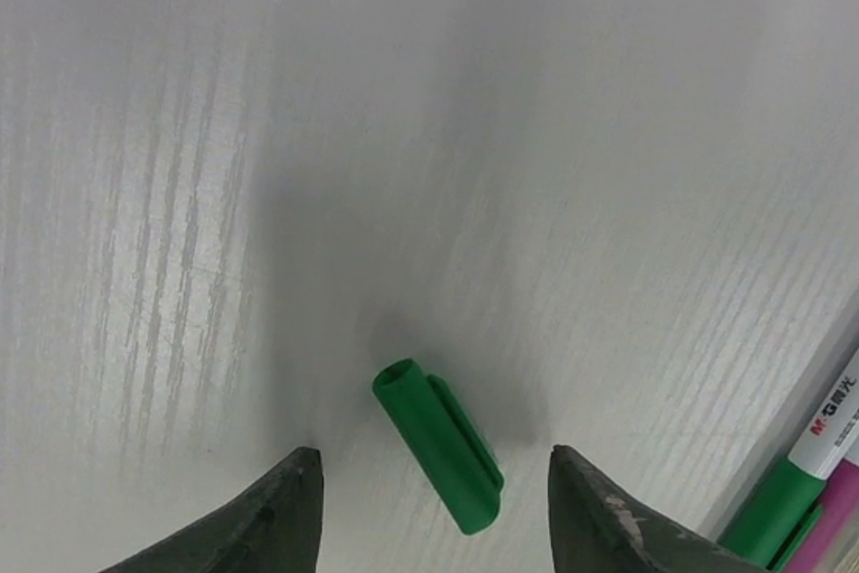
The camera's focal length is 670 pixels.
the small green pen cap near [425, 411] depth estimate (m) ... 0.141
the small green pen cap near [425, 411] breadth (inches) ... 0.6
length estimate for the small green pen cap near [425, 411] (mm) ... 42
